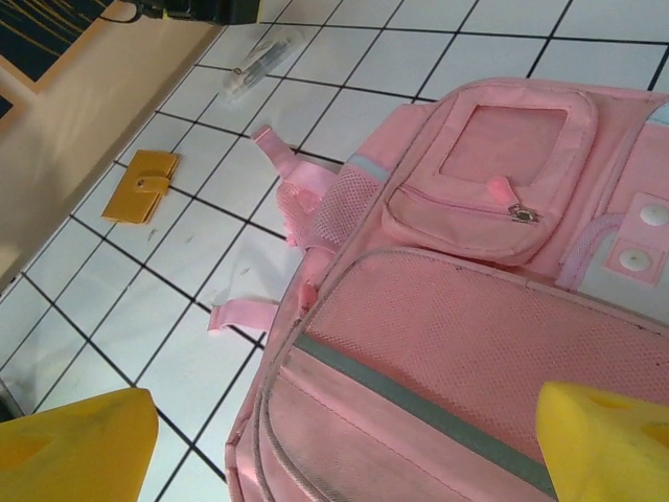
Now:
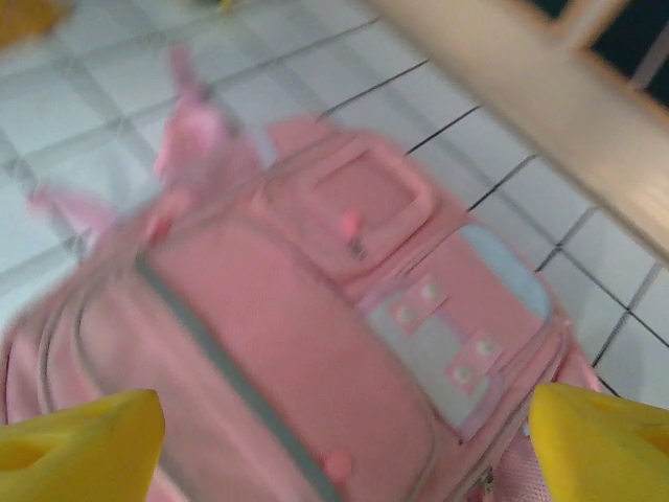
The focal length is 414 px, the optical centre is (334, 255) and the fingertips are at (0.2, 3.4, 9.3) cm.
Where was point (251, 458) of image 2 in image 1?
out of view
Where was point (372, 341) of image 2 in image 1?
[605, 314]
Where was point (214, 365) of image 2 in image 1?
[414, 414]
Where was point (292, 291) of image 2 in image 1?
[470, 298]
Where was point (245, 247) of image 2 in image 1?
[395, 275]
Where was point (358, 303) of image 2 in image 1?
[559, 276]
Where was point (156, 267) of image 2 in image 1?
[316, 336]
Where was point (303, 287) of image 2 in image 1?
[481, 288]
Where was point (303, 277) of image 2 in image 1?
[476, 278]
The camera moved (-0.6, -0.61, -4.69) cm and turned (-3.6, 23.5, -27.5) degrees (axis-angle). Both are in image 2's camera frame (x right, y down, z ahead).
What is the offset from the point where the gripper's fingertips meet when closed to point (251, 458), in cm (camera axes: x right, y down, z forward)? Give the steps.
Same point in image 1: out of view, so can't triangulate
Depth ≈ 21.4 cm
Right of the camera = (x − centre x) × depth / focal length = (251 − 334) × 21.4 / 414 = -4.3 cm
Down from the camera = (y − centre y) × depth / focal length = (458 − 255) × 21.4 / 414 = 10.5 cm
From the fingertips = (right, down, depth) − fingertips = (-4.3, 10.5, 21.4) − (0.2, 3.4, 9.3) = (-4.5, 7.1, 12.1) cm
Is that point where the fingertips would close? no
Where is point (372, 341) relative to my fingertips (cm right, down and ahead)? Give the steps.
Same point in image 1: (605, 314)
Lens distortion: small
Without the rotation = (605, 314) rotated by (3.6, -23.5, 27.5) degrees = (367, 346)
Shift in x = 367 − 372 = -5 px, too small to triangulate
Depth ≈ 28.8 cm
Right of the camera = (x − centre x) × depth / focal length = (372 − 334) × 28.8 / 414 = 2.6 cm
Down from the camera = (y − centre y) × depth / focal length = (341 − 255) × 28.8 / 414 = 6.0 cm
From the fingertips = (right, down, depth) − fingertips = (2.6, 6.0, 28.8) − (0.2, 3.4, 9.3) = (2.4, 2.6, 19.5) cm
Is that point where the fingertips would close? no
